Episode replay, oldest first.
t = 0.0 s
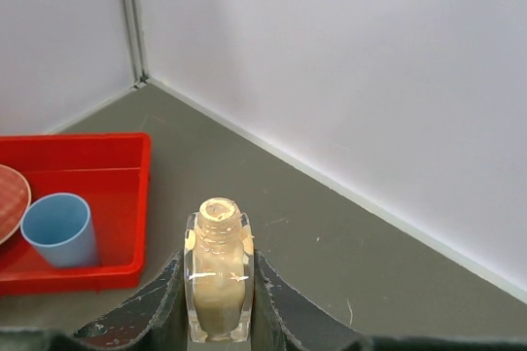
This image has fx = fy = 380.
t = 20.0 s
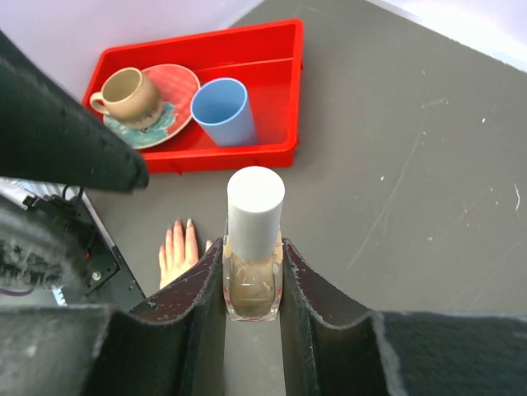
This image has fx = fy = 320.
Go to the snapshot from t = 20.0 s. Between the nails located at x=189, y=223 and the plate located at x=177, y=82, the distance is 13 inches.
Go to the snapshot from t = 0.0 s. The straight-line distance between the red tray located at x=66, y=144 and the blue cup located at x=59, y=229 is 8 inches.
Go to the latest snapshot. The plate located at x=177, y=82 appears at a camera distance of 27 inches.
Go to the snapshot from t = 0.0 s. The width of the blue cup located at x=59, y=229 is 3 inches.
